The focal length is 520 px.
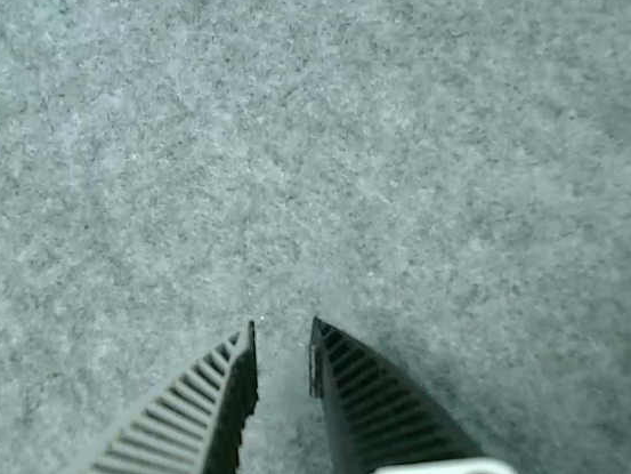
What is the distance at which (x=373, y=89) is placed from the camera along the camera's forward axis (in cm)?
18.7

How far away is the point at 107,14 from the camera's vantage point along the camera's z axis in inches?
7.88

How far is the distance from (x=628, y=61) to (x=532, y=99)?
0.121ft

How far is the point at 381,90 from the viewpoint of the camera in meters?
0.187

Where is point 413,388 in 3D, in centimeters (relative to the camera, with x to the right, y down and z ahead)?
(1.8, 2.8, 9.7)

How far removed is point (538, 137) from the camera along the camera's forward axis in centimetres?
18.0

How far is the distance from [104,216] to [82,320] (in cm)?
3.6

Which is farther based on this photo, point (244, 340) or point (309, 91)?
point (309, 91)

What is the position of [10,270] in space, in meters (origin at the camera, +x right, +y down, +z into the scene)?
(-0.106, 0.011, 0.177)

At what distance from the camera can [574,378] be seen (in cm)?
16.2

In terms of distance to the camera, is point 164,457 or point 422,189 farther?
point 422,189

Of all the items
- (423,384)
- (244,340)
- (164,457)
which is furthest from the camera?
(423,384)

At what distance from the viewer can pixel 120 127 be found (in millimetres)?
189

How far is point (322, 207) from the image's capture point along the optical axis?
0.178 meters

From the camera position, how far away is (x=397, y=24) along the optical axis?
0.193m

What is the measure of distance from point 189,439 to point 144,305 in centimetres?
9.4

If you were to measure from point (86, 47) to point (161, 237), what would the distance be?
82 mm

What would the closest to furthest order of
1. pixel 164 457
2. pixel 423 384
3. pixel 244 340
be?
pixel 164 457, pixel 244 340, pixel 423 384

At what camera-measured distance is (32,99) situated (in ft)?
0.633

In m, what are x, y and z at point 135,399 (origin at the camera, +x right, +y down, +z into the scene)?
(-0.057, 0.052, 0.163)

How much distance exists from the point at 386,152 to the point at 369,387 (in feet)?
0.332

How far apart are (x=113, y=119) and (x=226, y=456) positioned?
0.454ft

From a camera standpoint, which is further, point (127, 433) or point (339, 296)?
point (339, 296)
